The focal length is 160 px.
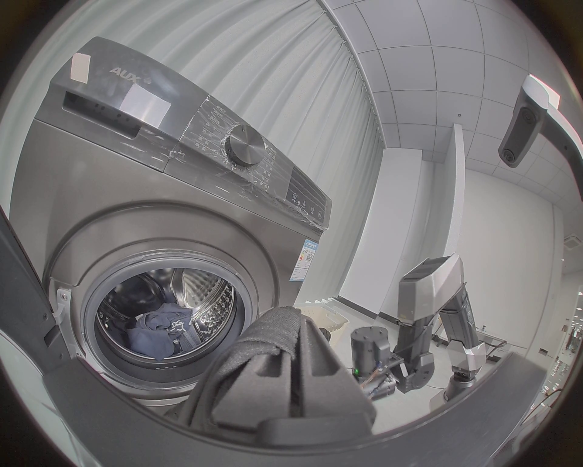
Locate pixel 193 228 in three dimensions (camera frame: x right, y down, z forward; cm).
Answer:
(-13.9, -0.6, 20.1)

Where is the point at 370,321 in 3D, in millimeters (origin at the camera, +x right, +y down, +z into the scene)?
(1113, 1250, 1889)

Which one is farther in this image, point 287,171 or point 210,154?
point 287,171

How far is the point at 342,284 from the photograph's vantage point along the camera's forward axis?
2407 mm

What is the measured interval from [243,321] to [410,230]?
272.9 centimetres

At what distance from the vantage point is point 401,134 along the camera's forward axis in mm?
2099

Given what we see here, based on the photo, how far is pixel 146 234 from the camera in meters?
0.16

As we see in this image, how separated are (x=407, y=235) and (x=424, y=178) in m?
1.15

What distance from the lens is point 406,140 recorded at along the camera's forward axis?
7.130 ft

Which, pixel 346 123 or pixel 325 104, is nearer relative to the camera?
pixel 325 104

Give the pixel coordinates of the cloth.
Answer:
(267,341)

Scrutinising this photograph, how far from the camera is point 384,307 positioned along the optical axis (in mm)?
2107

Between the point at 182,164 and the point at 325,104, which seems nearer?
the point at 182,164

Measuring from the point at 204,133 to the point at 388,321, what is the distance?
288.4 cm

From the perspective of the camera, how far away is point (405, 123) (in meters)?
1.85

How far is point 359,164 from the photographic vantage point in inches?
72.36

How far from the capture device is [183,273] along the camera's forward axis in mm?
449

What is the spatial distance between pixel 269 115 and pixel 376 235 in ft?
7.42
